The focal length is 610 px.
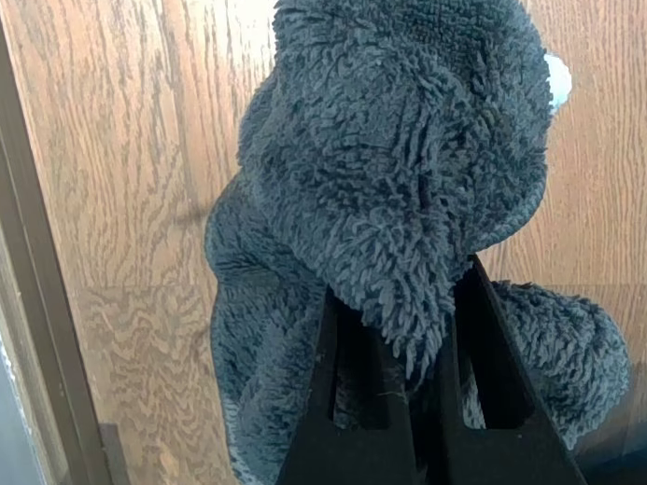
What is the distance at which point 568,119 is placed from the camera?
45.6cm

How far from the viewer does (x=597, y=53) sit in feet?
1.44

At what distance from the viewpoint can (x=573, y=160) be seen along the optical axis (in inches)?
18.38

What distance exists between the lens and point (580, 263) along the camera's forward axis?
0.50 metres

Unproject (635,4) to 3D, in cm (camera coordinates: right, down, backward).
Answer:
(21.8, -16.6, -42.4)

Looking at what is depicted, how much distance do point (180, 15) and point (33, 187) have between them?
17.6cm

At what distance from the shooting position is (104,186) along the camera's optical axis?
494 mm

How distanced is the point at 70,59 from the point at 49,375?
249mm

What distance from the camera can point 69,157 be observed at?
1.593 feet

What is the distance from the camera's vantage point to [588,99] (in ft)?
1.47

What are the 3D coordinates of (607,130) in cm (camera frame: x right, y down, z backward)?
(21.5, -8.5, -45.7)

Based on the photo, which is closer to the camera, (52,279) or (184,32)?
(184,32)

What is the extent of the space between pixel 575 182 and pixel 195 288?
32.3 centimetres

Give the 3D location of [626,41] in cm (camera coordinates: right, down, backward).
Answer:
(21.7, -14.3, -43.3)

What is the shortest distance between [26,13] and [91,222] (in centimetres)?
15.8

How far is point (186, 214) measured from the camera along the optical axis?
1.640ft

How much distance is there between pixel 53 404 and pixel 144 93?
10.41 inches

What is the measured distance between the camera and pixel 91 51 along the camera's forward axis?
456mm

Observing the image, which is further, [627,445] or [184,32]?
[627,445]

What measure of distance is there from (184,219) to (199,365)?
0.455 feet

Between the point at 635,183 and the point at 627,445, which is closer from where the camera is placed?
the point at 635,183
